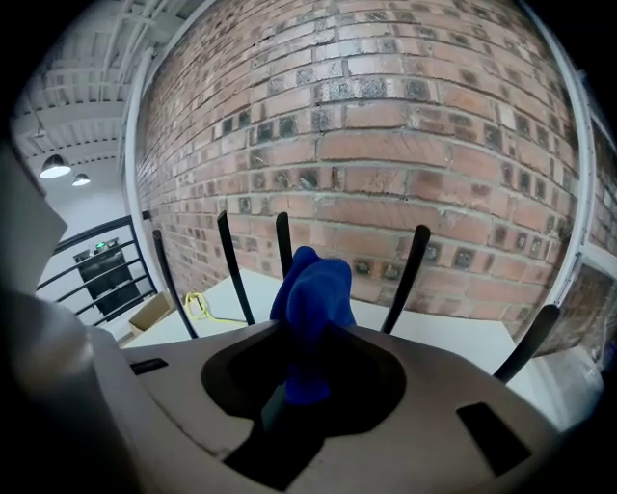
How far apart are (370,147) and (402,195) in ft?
0.350

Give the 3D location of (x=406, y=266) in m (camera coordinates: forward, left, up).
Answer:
(0.090, -0.069, -0.014)

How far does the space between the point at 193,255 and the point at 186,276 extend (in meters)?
0.347

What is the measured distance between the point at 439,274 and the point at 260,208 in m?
0.454

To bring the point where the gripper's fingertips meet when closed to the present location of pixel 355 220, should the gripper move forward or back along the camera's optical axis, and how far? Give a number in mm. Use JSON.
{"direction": "forward", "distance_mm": 179}

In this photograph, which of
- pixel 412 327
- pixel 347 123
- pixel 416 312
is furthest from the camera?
pixel 416 312

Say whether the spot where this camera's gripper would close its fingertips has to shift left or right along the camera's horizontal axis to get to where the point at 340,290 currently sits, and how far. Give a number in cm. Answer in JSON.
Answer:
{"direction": "right", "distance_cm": 3.2}

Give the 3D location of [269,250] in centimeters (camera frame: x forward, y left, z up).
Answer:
(41.0, 11.3, -1.1)

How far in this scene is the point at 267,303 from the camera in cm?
33.4

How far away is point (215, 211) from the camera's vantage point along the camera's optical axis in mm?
463

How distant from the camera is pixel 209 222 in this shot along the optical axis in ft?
1.638

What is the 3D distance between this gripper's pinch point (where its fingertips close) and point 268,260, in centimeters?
33.8

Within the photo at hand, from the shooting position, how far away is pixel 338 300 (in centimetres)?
10.5

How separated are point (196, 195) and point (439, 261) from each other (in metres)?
0.804

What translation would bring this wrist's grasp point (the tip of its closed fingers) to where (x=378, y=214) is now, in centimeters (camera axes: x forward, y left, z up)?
(15.6, -14.2, 11.5)

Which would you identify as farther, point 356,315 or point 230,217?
point 230,217

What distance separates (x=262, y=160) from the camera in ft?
1.064

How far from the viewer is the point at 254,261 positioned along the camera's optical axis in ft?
1.496

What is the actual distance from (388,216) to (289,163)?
240 millimetres

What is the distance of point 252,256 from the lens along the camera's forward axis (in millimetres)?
452

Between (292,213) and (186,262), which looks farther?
(186,262)

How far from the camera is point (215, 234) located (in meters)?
0.507

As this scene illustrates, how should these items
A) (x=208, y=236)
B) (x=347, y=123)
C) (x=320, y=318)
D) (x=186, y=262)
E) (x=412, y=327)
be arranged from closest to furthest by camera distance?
(x=320, y=318)
(x=347, y=123)
(x=412, y=327)
(x=208, y=236)
(x=186, y=262)

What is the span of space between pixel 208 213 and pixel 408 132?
63.8cm

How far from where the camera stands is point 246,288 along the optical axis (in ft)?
1.266

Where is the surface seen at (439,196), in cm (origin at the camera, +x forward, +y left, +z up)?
(20.3, -23.6, 9.1)

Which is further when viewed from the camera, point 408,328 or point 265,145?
point 265,145
